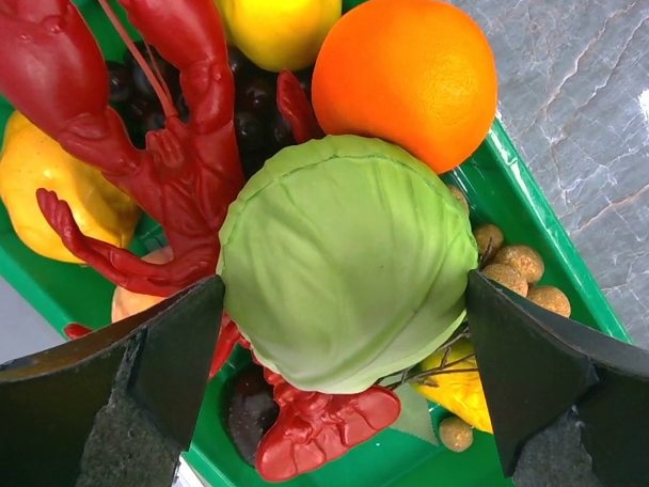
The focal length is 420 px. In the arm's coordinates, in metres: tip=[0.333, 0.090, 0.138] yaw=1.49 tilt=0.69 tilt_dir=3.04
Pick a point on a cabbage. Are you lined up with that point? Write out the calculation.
Cabbage: pixel (347, 260)
Where the gripper would land, going straight down: (343, 284)
Offset right in the image ≈ 0.002 m
Offset up in the image ≈ 0.012 m
Image right, in the arm's axes = (cos(yaw), sin(yaw)) = (cos(1.49), sin(1.49)) = (0.081, 0.997)
Image up, in the arm's axes = (-sin(yaw), cos(yaw)) = (-0.997, 0.081)
Move = offset right · image right + offset up · image up = 0.002 · (0.081, 0.997) + 0.012 · (-0.997, 0.081) = (-0.012, 0.003) m
New position = tip + move = (0.333, 0.090) + (-0.012, 0.003) = (0.321, 0.093) m
Length of the move = √((-0.012)² + 0.003²) = 0.012 m
Lined up (within 0.02 m)? 0.012 < 0.02, so yes
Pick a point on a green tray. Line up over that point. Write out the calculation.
Green tray: pixel (67, 294)
Where the gripper would land, going straight down: (343, 284)
Offset right in the image ≈ -0.145 m
Offset up in the image ≈ -0.026 m
Image right, in the arm's axes = (cos(yaw), sin(yaw)) = (cos(1.49), sin(1.49)) = (0.081, 0.997)
Image up, in the arm's axes = (-sin(yaw), cos(yaw)) = (-0.997, 0.081)
Move = offset right · image right + offset up · image up = -0.145 · (0.081, 0.997) + (-0.026) · (-0.997, 0.081) = (0.014, -0.147) m
New position = tip + move = (0.333, 0.090) + (0.014, -0.147) = (0.347, -0.057) m
Length of the move = √(0.014² + (-0.147)²) = 0.148 m
Already lined up (within 0.02 m)? 0.148 ≥ 0.02, so no
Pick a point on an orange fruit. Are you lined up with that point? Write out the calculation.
Orange fruit: pixel (404, 73)
Where the gripper would land, going straight down: (343, 284)
Offset right in the image ≈ 0.023 m
Offset up in the image ≈ 0.074 m
Image right, in the arm's axes = (cos(yaw), sin(yaw)) = (cos(1.49), sin(1.49)) = (0.081, 0.997)
Image up, in the arm's axes = (-sin(yaw), cos(yaw)) = (-0.997, 0.081)
Move = offset right · image right + offset up · image up = 0.023 · (0.081, 0.997) + 0.074 · (-0.997, 0.081) = (-0.072, 0.029) m
New position = tip + move = (0.333, 0.090) + (-0.072, 0.029) = (0.261, 0.119) m
Length of the move = √((-0.072)² + 0.029²) = 0.078 m
Lined up (within 0.02 m)? 0.078 ≥ 0.02, so no
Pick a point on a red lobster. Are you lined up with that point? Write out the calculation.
Red lobster: pixel (186, 179)
Where the gripper would land, going straight down: (343, 284)
Offset right in the image ≈ -0.070 m
Offset up in the image ≈ 0.034 m
Image right, in the arm's axes = (cos(yaw), sin(yaw)) = (cos(1.49), sin(1.49)) = (0.081, 0.997)
Image up, in the arm's axes = (-sin(yaw), cos(yaw)) = (-0.997, 0.081)
Move = offset right · image right + offset up · image up = -0.070 · (0.081, 0.997) + 0.034 · (-0.997, 0.081) = (-0.040, -0.067) m
New position = tip + move = (0.333, 0.090) + (-0.040, -0.067) = (0.293, 0.023) m
Length of the move = √((-0.040)² + (-0.067)²) = 0.078 m
Lined up (within 0.02 m)? 0.078 ≥ 0.02, so no
